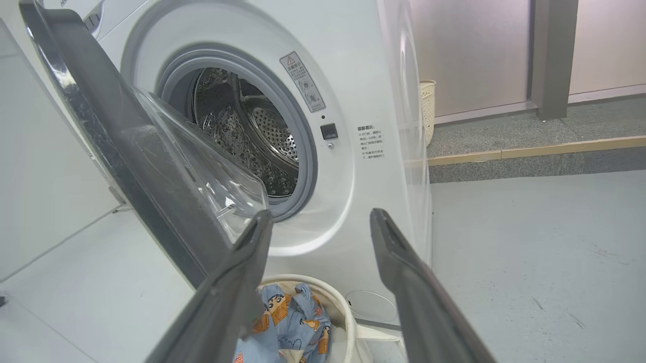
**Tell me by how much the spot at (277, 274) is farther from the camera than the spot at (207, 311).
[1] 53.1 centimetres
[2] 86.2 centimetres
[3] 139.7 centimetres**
[1] 53.1 centimetres

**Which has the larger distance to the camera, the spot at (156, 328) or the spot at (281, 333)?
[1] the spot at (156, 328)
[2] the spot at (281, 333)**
[1] the spot at (156, 328)

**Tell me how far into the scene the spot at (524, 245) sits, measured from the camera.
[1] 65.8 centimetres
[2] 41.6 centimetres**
[1] 65.8 centimetres

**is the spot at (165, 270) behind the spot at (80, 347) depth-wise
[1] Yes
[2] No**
[1] Yes

